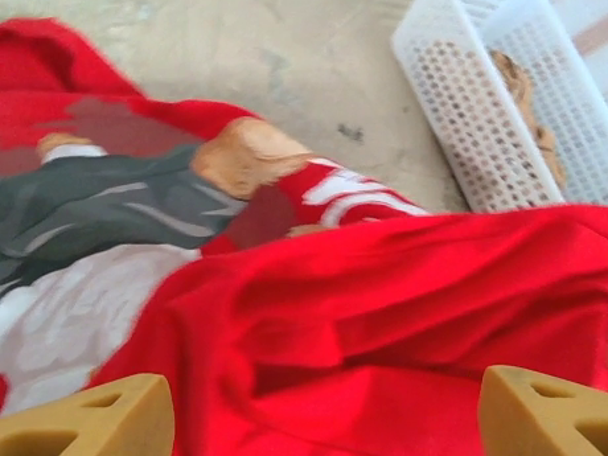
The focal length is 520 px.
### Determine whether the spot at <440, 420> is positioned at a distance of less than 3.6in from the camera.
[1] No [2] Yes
1

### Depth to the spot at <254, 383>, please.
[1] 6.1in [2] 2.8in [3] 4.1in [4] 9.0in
1

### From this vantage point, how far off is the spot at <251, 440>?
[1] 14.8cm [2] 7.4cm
1

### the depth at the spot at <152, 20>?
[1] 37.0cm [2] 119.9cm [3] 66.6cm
1

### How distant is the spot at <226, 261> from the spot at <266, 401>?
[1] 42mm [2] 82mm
1

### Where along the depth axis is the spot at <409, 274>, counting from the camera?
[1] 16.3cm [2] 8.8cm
1

